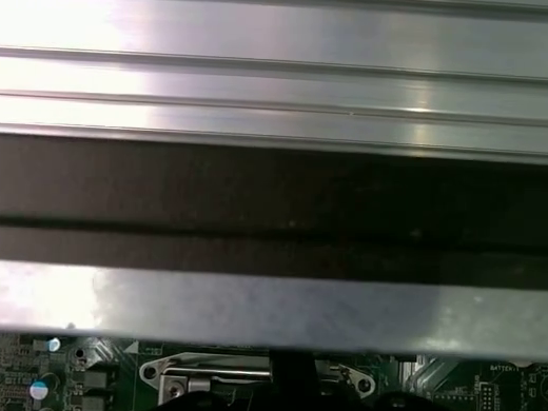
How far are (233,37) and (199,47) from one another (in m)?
0.02

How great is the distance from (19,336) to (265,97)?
162 mm

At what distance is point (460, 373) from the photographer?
7.32 inches

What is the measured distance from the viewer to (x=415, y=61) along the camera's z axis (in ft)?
0.73

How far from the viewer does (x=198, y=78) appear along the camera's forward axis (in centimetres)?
21.9

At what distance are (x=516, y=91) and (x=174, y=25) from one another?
0.612 ft

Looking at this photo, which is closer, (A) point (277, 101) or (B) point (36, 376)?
(B) point (36, 376)

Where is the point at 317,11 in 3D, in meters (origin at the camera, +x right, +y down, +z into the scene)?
(0.023, -0.104, 0.220)

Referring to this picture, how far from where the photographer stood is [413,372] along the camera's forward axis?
0.609ft

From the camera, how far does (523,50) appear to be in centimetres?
22.3

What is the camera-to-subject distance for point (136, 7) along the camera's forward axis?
21.8 centimetres

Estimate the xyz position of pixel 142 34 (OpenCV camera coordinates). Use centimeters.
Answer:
(-6.9, -9.0, 21.7)

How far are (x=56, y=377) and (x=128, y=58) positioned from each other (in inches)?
6.24

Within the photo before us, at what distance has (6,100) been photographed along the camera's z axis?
8.47 inches

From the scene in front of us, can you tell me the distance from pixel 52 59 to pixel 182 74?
2.74 inches

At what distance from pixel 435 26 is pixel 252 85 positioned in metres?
0.10

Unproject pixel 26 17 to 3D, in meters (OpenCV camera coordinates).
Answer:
(-0.131, -0.100, 0.215)

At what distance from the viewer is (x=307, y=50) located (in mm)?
220

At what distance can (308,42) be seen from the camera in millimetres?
220

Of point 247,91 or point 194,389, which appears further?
point 247,91

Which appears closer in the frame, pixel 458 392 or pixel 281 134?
pixel 458 392
